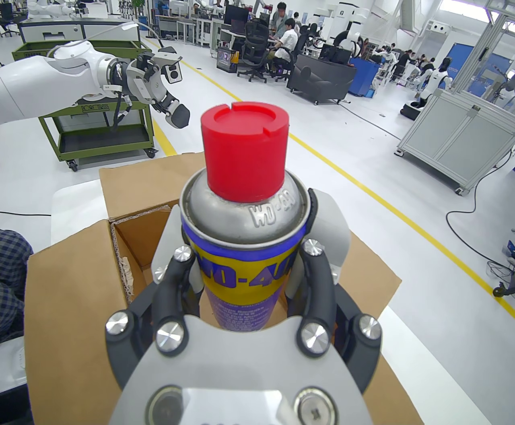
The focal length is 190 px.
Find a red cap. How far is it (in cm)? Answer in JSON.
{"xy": [245, 153], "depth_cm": 6.3}
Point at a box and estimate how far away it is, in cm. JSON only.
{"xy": [73, 281], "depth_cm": 22.1}
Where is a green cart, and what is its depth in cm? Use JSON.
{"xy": [101, 133], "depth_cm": 143.1}
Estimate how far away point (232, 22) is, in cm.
358.3
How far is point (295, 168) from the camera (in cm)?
184.4
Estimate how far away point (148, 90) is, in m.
0.357
